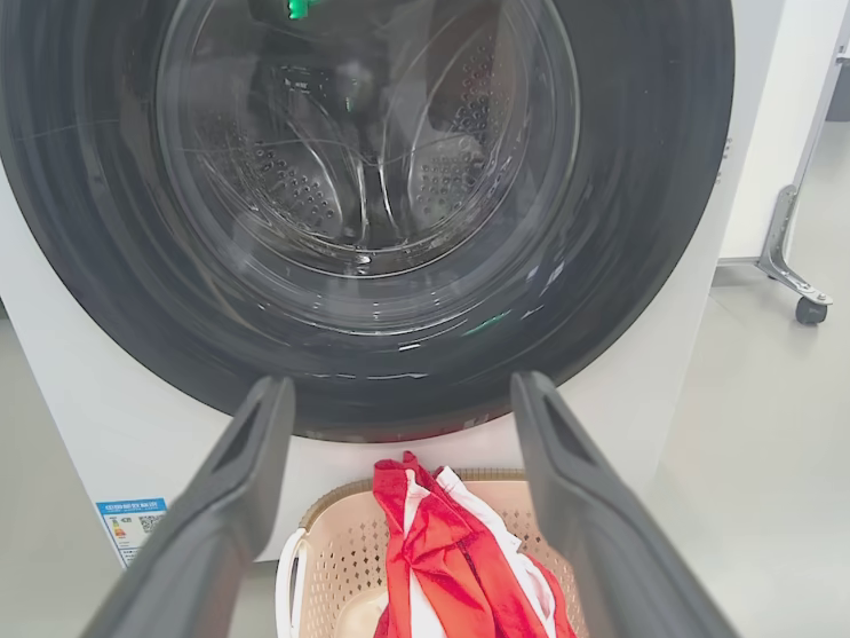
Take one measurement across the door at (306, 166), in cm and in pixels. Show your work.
Real size ≈ 47.5 cm
Endpoints: (4, 166), (716, 166)
Size in pixels = 716 − 4 = 712 px
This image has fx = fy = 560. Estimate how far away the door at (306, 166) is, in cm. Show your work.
Depth = focal length × real size / size in pixels = 560 × 47.5 / 712 = 37.4 cm
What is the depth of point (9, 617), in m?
0.487
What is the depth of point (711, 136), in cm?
37.4
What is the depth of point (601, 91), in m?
0.381
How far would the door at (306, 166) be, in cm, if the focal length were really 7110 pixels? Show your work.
Depth = focal length × real size / size in pixels = 7110 × 47.5 / 712 = 474.3 cm
